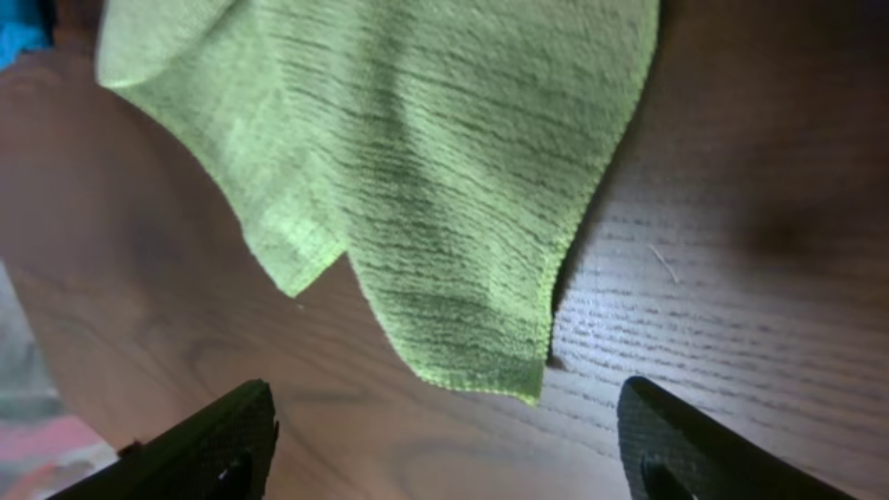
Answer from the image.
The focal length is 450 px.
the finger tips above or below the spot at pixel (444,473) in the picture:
above
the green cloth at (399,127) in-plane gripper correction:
0.013 m left; 0.048 m up
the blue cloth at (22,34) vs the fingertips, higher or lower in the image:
higher
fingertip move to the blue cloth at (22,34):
0.283 m left; 0.077 m up; 0.261 m forward
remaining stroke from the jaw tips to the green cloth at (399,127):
0.066 m
